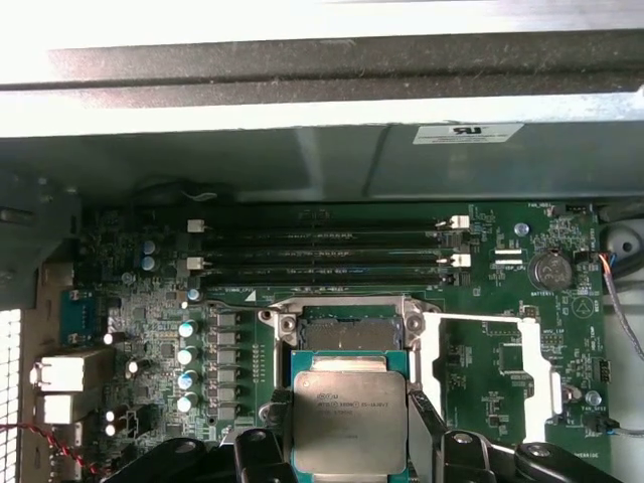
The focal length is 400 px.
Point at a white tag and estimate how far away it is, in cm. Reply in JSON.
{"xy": [468, 133], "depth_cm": 12.2}
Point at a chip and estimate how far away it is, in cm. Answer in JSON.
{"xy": [347, 413], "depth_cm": 14.6}
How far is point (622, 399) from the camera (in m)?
0.23
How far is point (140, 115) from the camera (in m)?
0.08
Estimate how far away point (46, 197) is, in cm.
17.5
